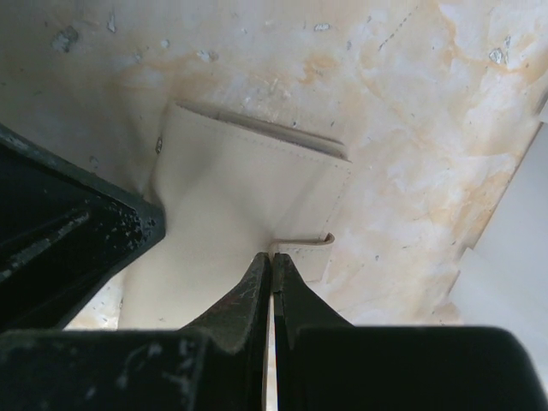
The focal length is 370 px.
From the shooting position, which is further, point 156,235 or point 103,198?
point 156,235

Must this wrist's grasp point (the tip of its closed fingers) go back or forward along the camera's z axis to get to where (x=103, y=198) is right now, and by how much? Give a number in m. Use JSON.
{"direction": "back", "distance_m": 0.038}

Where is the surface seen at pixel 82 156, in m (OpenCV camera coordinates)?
(-0.068, -0.018, 0.133)

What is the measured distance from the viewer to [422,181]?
183mm

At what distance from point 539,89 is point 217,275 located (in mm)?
179

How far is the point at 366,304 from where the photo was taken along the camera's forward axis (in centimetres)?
21.3

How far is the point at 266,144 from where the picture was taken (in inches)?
5.45

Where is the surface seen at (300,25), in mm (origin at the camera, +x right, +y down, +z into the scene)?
(10, -65, 134)

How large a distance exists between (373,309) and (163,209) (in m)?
0.140

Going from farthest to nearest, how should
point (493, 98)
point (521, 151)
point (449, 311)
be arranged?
point (449, 311), point (521, 151), point (493, 98)

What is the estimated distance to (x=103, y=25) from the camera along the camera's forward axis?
0.385 ft

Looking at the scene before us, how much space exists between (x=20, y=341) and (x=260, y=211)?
0.118m

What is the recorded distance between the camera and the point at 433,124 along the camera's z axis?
17.0 centimetres

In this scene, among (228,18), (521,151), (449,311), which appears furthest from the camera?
(449,311)

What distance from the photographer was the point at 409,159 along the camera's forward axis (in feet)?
0.573

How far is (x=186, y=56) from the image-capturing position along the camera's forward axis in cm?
12.8

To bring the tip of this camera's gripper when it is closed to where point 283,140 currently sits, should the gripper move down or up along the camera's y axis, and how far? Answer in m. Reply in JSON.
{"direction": "up", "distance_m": 0.048}

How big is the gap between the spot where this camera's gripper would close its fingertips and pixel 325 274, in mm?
54

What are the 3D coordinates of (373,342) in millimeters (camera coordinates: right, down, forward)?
(9, 12, 33)

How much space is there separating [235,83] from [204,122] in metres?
0.020

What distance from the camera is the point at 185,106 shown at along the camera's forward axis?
0.444 feet

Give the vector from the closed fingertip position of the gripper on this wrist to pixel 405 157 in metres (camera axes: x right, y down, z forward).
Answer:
(0.062, -0.044, 0.025)

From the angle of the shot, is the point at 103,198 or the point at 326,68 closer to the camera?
the point at 103,198

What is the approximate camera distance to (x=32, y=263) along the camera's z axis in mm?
92

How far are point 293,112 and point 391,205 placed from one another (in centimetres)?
7.3

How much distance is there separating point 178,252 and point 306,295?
71 millimetres

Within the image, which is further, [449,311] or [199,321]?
[449,311]
